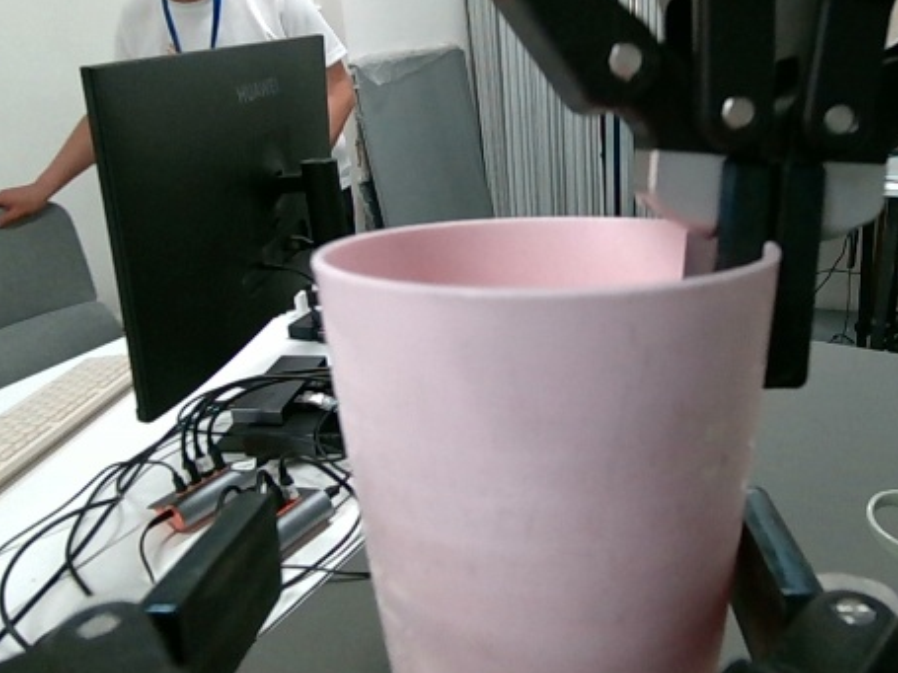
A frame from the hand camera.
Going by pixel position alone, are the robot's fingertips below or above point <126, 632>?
In the picture, the robot's fingertips are above point <126, 632>.
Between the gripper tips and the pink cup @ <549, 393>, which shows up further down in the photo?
In the photo, the gripper tips appear further down.
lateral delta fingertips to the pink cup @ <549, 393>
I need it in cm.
Just about 1.0 cm to the right.
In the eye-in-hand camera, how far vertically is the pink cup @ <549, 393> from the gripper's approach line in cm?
About 5.0 cm up.
